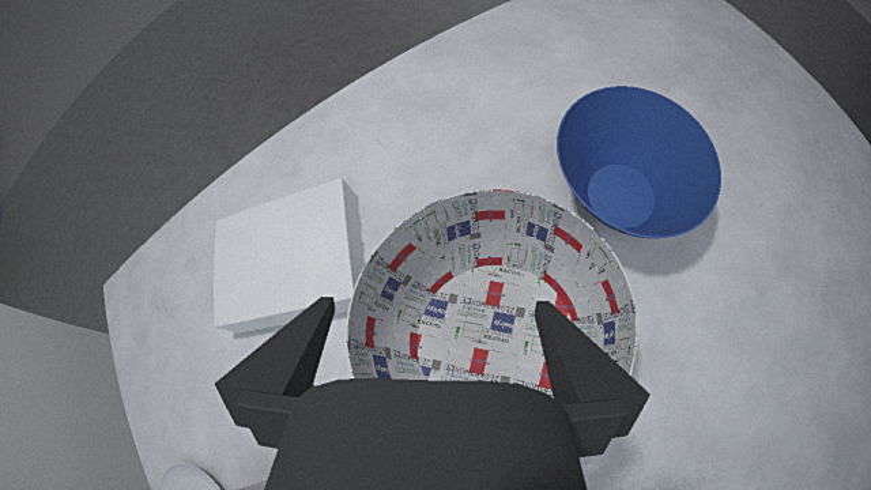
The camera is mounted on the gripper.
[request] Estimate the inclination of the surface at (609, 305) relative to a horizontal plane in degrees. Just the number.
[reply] 80
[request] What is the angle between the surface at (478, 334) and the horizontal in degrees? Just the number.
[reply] 0
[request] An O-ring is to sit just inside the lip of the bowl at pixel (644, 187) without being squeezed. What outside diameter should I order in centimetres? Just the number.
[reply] 14.7
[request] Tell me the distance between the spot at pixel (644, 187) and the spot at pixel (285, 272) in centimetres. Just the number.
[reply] 36.6
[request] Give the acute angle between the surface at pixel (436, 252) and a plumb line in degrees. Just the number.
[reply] 16
